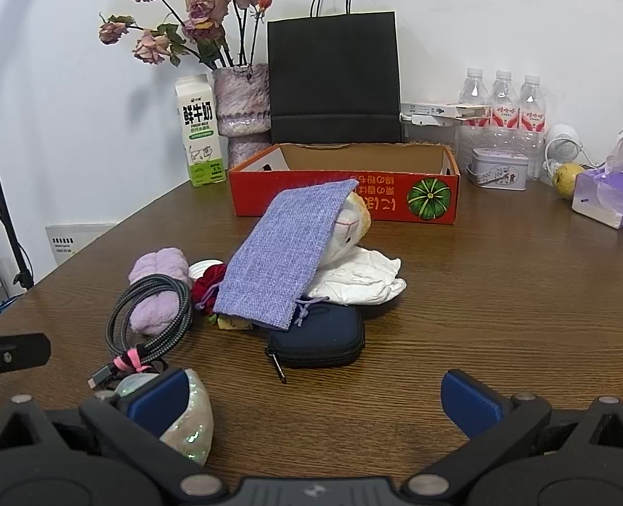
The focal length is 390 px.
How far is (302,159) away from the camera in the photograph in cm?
73.4

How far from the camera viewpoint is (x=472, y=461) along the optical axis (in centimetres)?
5.9

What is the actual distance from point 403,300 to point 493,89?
0.582m

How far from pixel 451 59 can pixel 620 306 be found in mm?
593

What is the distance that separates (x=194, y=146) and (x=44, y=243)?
95.6 cm

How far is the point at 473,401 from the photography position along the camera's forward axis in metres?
0.100

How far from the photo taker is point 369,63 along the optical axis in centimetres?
63.3

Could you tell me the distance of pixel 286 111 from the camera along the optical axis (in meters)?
0.717

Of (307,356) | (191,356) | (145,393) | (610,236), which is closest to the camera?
(145,393)

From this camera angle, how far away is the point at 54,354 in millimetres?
301

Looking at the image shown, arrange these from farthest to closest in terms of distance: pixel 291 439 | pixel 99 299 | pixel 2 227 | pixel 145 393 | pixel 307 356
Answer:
pixel 2 227 > pixel 99 299 > pixel 307 356 > pixel 291 439 > pixel 145 393

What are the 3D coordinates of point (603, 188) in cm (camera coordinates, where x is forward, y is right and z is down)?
(47.7, 45.8, -11.2)

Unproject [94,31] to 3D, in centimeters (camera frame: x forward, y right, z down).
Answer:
(83.1, -60.5, -63.5)

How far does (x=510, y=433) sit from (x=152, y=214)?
667mm

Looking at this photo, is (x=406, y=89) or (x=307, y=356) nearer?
(x=307, y=356)

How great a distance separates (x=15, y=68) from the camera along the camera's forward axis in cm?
93.4

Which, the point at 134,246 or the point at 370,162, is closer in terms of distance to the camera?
the point at 134,246

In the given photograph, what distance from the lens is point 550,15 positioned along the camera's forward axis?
573 millimetres

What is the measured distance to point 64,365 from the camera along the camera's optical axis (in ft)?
0.937

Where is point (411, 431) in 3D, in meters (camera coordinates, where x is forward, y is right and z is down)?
(0.215, 0.062, 0.109)

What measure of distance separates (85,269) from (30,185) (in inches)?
40.27

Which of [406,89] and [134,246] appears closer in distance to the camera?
[134,246]

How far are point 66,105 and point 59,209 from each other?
375mm
